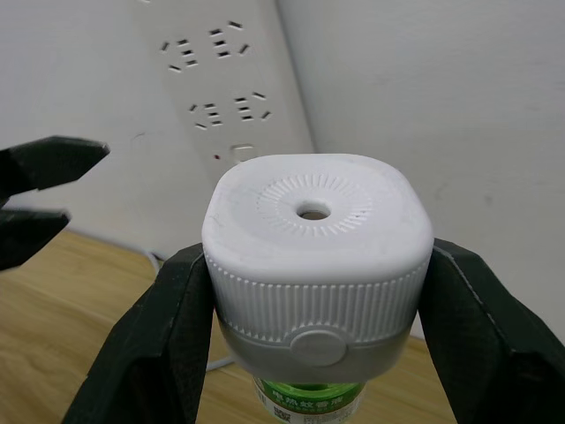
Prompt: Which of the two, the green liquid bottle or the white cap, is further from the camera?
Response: green liquid bottle

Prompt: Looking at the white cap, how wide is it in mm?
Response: 49

